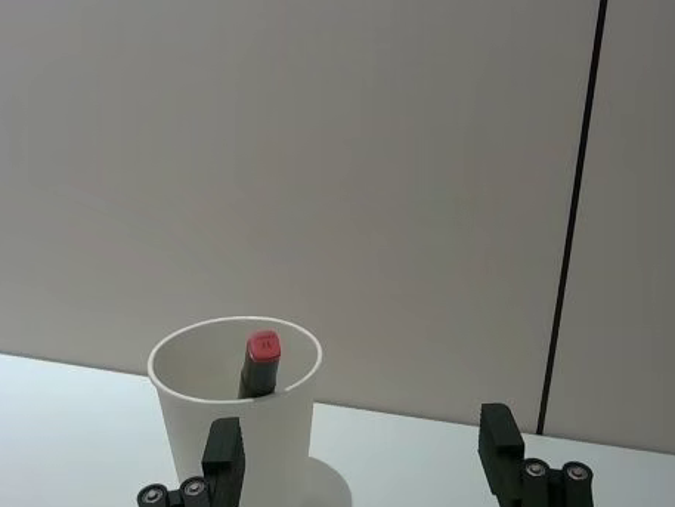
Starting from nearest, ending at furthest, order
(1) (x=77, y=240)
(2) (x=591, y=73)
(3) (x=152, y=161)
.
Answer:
(2) (x=591, y=73), (3) (x=152, y=161), (1) (x=77, y=240)

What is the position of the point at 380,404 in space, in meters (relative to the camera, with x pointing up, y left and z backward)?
(-0.115, -0.033, -0.443)

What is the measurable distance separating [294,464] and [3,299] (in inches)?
13.47

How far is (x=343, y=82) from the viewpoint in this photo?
14.58 inches

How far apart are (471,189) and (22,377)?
0.40 meters

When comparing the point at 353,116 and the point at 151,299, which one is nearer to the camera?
the point at 353,116

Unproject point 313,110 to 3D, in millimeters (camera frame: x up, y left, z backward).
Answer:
(94, 15, -381)

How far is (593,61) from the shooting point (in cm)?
33.1

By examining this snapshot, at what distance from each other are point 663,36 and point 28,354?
21.16 inches

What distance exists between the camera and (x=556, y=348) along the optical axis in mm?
392

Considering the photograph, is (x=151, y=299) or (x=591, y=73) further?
(x=151, y=299)

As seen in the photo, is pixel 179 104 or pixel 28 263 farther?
pixel 28 263

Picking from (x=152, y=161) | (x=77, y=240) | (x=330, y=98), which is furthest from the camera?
(x=77, y=240)

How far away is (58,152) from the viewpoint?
1.449 feet

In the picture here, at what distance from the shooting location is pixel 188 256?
44.5 centimetres

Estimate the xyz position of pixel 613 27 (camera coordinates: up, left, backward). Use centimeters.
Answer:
(12.6, -15.5, -32.1)

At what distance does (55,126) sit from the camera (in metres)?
0.43

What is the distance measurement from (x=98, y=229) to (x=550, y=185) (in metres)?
0.34

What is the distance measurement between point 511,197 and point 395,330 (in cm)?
12.6

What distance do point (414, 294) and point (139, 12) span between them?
10.46 inches

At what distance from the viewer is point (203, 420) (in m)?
0.27

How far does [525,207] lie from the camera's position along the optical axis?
0.37 m

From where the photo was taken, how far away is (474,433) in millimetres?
419
